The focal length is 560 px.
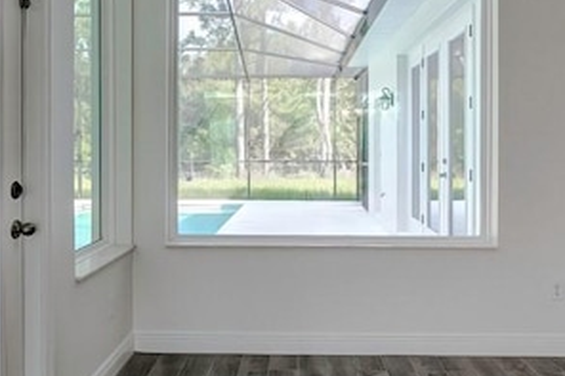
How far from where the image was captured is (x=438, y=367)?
3078mm

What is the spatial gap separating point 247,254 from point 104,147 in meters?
1.00

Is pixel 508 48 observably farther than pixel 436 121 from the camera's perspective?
No

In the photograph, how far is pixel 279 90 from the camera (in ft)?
11.2

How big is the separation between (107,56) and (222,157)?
87 cm

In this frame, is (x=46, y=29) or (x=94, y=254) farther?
(x=94, y=254)

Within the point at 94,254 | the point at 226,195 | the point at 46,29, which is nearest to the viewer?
the point at 46,29

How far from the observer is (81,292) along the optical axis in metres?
2.52

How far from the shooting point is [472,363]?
3.13 m

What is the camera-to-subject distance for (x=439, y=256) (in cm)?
322

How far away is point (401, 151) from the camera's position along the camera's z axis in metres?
3.73

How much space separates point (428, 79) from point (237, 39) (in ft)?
4.46

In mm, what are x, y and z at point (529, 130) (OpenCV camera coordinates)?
(1376, -327, 3129)

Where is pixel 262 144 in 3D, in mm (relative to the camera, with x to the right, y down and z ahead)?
(-122, -277, 3432)

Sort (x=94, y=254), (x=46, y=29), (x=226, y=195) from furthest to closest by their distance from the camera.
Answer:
1. (x=226, y=195)
2. (x=94, y=254)
3. (x=46, y=29)

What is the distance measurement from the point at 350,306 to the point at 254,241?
66 cm

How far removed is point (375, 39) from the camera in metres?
3.68

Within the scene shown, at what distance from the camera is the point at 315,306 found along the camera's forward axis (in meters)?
3.27

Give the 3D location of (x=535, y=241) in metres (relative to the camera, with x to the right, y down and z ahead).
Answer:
(1.41, 0.29, 3.19)

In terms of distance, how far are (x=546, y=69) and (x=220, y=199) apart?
2.00 meters

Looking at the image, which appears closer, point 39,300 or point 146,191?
point 39,300

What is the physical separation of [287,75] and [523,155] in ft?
4.73

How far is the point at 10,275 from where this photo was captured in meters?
2.01
